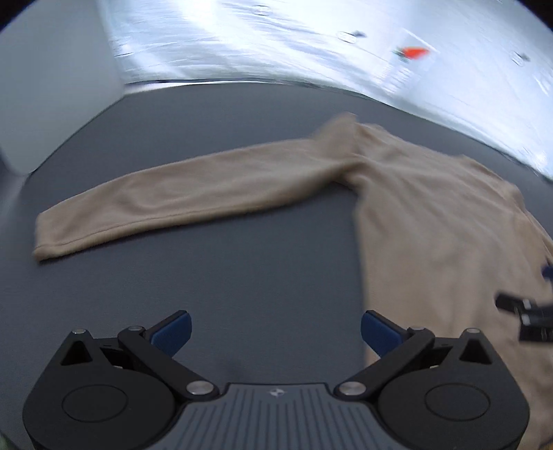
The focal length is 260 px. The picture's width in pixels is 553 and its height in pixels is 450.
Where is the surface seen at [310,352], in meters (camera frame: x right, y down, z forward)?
(0.025, 0.071, 0.174)

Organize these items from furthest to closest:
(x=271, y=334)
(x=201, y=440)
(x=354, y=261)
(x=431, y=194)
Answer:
(x=431, y=194), (x=354, y=261), (x=271, y=334), (x=201, y=440)

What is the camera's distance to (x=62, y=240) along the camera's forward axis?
20.9 centimetres

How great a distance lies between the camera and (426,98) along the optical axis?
0.447 m

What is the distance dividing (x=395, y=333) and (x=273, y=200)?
0.183 metres

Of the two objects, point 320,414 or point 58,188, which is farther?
point 58,188

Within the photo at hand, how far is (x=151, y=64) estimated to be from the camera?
464 millimetres

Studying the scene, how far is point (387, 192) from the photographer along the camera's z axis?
0.268 meters

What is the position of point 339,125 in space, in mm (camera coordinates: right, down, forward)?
(88, -176, 322)

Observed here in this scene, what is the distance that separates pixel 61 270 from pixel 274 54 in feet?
1.890

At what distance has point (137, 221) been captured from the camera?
0.745ft

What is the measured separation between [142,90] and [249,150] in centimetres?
44.9

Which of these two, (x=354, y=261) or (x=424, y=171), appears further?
(x=424, y=171)

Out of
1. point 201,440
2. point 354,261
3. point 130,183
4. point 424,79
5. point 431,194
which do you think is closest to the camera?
point 201,440

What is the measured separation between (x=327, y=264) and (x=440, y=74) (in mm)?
523

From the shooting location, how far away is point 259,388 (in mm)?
61

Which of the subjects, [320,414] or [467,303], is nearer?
[320,414]

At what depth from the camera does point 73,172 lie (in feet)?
0.945

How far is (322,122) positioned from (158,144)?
26.2 cm

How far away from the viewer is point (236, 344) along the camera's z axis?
0.174 meters

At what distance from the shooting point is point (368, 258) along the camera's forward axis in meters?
0.221

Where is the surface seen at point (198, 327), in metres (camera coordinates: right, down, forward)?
(-0.056, 0.055, 0.179)

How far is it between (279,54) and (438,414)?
0.636 m
